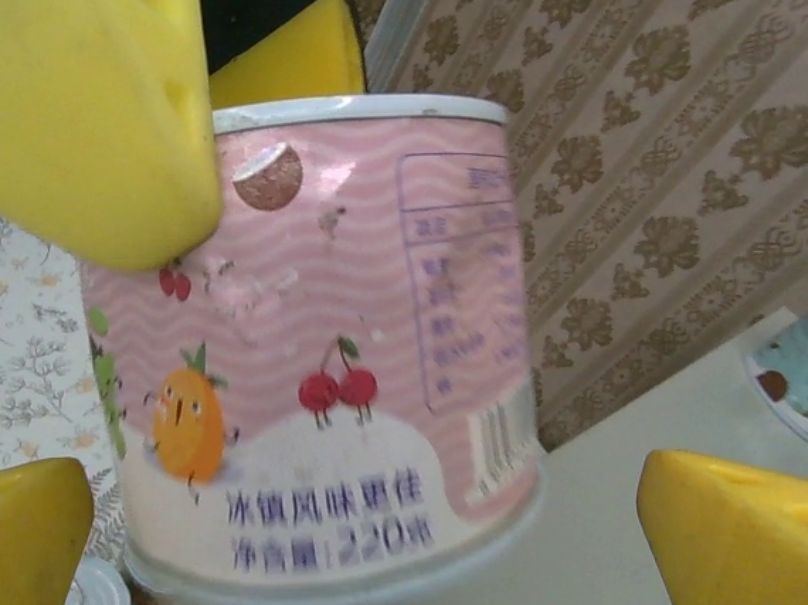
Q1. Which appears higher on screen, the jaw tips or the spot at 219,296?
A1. The spot at 219,296.

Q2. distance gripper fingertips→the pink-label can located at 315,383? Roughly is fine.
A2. 0.04 m.

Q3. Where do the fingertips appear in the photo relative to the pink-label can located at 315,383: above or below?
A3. Below.

